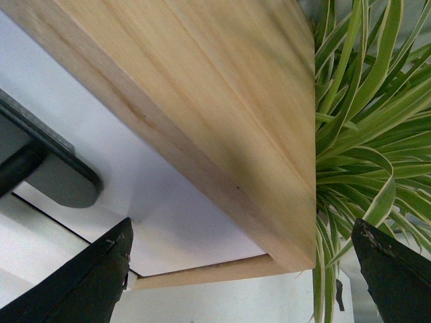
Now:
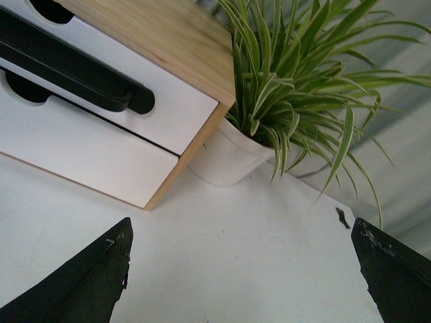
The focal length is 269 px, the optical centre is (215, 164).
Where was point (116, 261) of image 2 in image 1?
on the gripper
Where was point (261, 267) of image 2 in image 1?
out of view
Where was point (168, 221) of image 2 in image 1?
hidden
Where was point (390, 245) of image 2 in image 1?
on the gripper
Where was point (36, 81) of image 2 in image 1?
out of view
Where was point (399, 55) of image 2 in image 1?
out of view
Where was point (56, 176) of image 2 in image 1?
out of view
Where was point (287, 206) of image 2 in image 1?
[286, 273]
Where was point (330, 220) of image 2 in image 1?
hidden
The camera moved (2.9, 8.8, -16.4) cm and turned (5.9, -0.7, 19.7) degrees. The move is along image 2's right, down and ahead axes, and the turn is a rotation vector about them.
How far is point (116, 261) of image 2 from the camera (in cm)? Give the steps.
Match in image 1: it moves with the camera, so can't triangulate
Estimated depth: about 8.5 cm
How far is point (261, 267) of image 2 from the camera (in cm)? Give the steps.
Match in image 1: out of view, so can't triangulate
Estimated depth: about 43.6 cm
